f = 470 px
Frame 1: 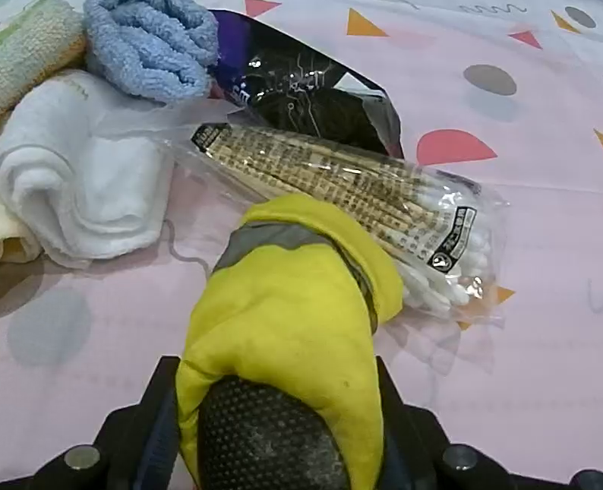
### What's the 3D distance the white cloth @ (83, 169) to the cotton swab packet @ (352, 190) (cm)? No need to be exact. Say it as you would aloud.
eight centimetres

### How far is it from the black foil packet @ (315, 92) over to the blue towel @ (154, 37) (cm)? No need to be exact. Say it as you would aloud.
six centimetres

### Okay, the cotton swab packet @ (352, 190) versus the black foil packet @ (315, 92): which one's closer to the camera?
the cotton swab packet

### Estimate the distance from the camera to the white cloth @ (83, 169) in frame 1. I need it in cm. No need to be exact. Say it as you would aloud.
thirteen centimetres

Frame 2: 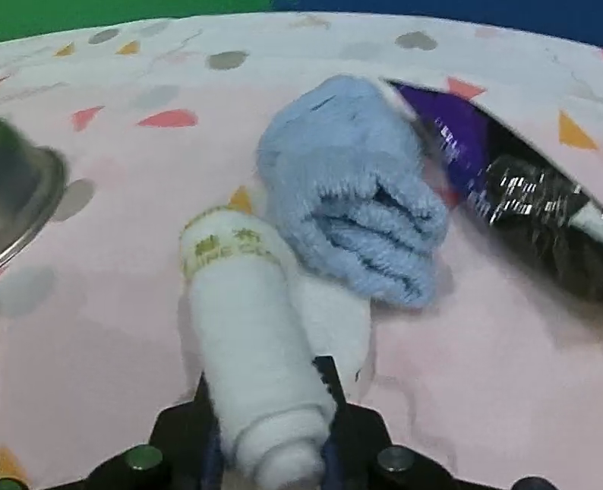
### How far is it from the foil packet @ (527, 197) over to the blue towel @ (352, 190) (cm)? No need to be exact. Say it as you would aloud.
seven centimetres

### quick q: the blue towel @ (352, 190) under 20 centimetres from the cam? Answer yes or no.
yes

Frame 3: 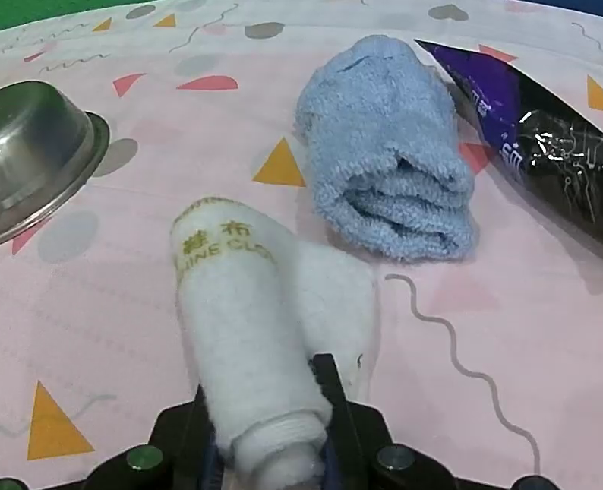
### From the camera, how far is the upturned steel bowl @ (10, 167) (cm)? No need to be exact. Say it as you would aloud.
twenty centimetres

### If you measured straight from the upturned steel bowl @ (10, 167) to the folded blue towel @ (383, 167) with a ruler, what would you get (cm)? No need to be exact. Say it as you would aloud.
eighteen centimetres

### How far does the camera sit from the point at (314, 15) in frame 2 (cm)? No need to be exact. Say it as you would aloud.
thirty-six centimetres

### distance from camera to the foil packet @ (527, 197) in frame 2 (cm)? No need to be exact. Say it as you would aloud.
sixteen centimetres

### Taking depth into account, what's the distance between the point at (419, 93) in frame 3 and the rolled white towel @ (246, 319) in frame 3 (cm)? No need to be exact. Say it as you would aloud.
thirteen centimetres

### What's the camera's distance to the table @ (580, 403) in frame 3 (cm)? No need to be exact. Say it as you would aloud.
twelve centimetres

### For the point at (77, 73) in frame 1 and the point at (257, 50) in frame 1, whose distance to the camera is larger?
the point at (257, 50) in frame 1

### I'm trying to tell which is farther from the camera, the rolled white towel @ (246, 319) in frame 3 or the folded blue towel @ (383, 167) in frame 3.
the folded blue towel

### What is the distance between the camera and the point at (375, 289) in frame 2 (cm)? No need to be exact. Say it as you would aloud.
fourteen centimetres

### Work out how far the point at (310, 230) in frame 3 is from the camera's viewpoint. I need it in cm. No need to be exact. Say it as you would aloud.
eighteen centimetres

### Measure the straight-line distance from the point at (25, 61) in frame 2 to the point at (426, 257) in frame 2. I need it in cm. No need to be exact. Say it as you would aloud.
forty-four centimetres

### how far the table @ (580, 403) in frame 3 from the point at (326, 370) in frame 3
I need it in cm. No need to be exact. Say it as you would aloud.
eight centimetres

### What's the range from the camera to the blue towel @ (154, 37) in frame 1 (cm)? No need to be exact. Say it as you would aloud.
sixteen centimetres

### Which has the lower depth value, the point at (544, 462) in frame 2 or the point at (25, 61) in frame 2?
the point at (544, 462) in frame 2

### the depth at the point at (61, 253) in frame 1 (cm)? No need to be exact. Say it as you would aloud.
fourteen centimetres

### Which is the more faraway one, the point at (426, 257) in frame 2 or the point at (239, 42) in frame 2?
the point at (239, 42) in frame 2

